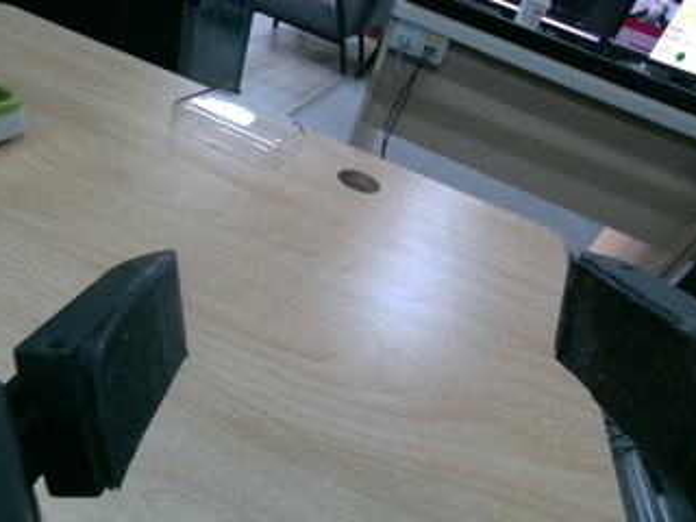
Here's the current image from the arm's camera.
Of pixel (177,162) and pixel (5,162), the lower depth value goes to pixel (5,162).
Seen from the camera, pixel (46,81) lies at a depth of 488 millimeters.
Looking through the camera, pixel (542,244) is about 523 millimeters away.
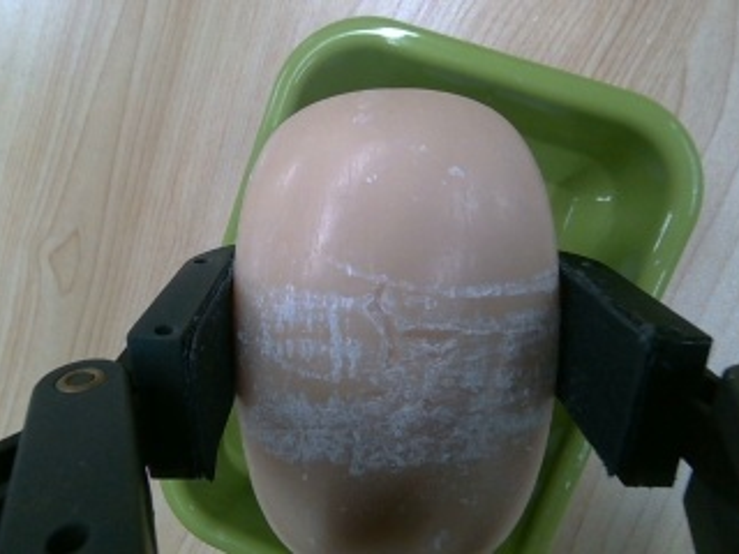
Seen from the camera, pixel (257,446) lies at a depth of 79 millimeters.
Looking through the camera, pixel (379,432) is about 71 millimeters away.
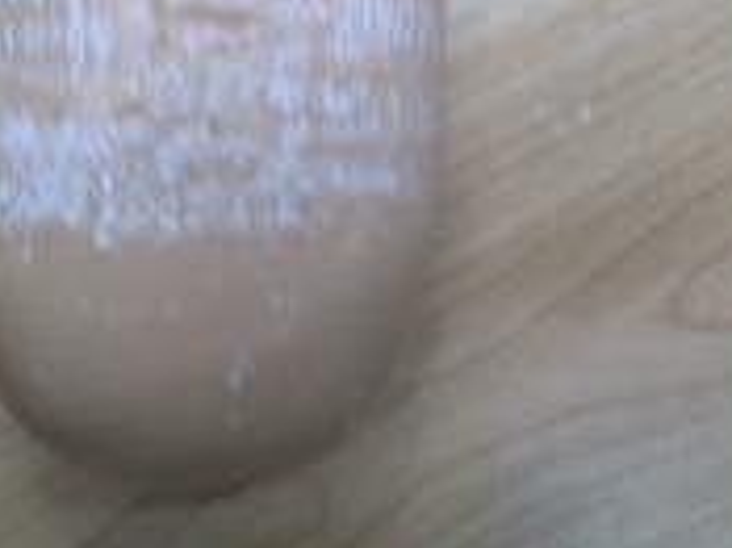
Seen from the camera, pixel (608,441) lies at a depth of 131 millimeters.
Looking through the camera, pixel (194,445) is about 101 millimeters away.
